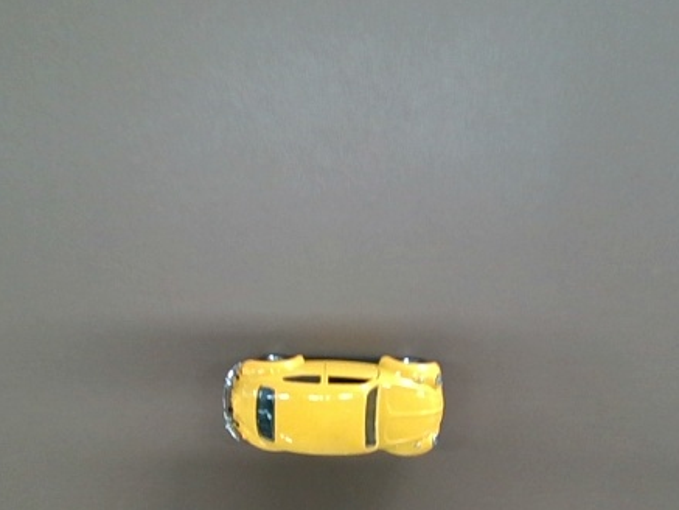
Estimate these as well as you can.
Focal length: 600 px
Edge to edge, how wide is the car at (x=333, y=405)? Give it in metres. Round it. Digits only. 0.05
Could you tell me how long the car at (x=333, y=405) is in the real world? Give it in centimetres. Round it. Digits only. 11
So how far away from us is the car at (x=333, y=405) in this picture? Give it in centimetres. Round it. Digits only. 28
